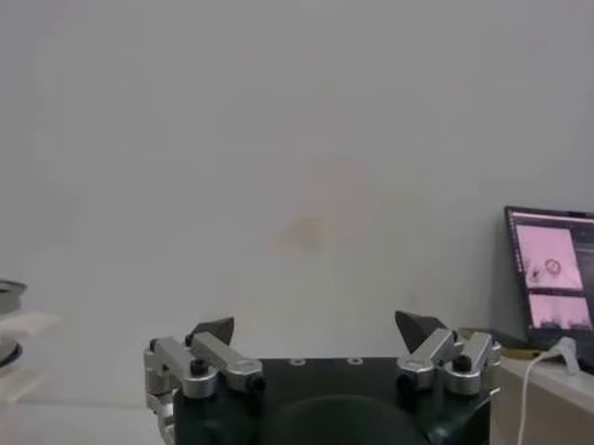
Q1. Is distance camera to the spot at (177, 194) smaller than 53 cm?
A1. nope

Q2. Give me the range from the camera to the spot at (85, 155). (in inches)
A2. approximately 27.8 in

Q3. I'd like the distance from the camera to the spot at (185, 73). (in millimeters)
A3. approximately 722 mm

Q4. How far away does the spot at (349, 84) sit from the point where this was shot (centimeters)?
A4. approximately 73.9 cm

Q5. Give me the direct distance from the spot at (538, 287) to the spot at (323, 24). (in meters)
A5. approximately 0.603 m

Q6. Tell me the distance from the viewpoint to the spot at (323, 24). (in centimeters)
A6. approximately 73.9 cm

